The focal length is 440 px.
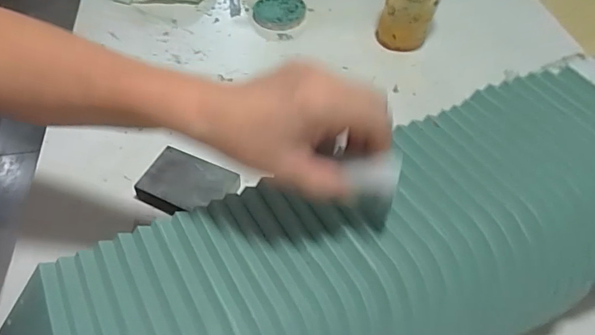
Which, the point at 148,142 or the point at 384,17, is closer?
the point at 148,142

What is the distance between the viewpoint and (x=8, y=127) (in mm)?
1715

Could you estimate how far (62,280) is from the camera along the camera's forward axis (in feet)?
1.00

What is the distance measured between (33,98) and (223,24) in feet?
1.54

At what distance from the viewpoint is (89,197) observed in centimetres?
49.0

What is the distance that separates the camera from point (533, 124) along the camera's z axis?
0.43m

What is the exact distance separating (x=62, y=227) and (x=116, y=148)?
117 millimetres

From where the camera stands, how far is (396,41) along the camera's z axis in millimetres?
662

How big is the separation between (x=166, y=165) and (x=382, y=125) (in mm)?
289

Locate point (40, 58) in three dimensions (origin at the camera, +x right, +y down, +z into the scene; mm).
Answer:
(-180, -76, 280)

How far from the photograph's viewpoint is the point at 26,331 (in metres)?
0.33

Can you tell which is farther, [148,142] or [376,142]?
[148,142]

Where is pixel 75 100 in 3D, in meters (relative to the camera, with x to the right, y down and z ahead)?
(-0.155, -0.047, 0.284)

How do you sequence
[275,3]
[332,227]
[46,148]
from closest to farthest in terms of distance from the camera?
[332,227] < [46,148] < [275,3]

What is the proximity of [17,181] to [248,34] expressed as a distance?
1.41 meters

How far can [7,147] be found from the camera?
66.94 inches

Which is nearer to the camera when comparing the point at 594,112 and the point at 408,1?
the point at 594,112

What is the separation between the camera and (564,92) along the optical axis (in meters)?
0.45

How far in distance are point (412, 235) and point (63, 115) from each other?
27.8 centimetres

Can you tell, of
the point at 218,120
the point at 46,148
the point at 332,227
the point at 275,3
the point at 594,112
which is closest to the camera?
the point at 218,120

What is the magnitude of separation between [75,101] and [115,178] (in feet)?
0.78

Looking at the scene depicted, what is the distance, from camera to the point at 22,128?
5.645 ft

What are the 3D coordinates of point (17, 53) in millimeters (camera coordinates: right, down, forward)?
(-195, -80, 277)
